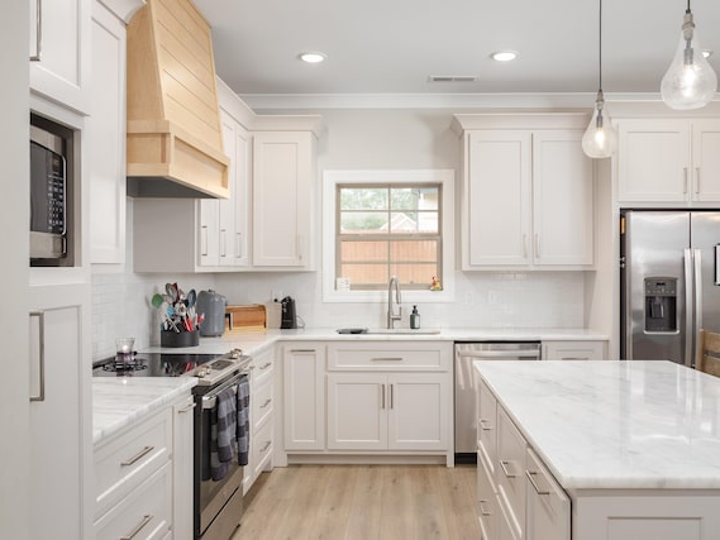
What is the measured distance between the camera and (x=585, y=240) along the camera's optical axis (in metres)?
4.48

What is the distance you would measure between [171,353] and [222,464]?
2.68 feet

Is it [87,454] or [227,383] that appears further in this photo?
[227,383]

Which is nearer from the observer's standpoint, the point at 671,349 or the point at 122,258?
the point at 122,258

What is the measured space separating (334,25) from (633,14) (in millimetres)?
1586

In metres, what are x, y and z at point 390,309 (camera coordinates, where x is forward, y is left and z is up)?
(4.69, -0.23, -0.29)

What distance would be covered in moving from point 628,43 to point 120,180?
9.78ft

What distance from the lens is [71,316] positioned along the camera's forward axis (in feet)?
4.65

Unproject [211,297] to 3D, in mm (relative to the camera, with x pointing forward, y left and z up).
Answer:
(4116, 976, -184)

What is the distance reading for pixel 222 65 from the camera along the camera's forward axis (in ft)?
13.5

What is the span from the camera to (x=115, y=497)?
1.84 m

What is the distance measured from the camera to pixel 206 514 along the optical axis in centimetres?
265

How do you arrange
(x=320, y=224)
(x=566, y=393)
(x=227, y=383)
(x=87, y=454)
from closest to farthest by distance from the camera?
(x=87, y=454) → (x=566, y=393) → (x=227, y=383) → (x=320, y=224)

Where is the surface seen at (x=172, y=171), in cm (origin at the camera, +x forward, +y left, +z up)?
(259, 78, 41)

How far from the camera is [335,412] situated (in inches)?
168

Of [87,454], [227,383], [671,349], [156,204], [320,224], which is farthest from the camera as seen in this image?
[320,224]

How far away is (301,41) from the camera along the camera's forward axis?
3.67 m

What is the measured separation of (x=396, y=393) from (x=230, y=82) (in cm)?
251

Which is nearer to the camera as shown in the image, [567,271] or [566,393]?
[566,393]

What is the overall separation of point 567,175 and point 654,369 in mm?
2051

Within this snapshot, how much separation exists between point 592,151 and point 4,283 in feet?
8.12

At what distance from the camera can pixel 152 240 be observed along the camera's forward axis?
11.2ft

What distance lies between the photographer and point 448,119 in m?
4.82
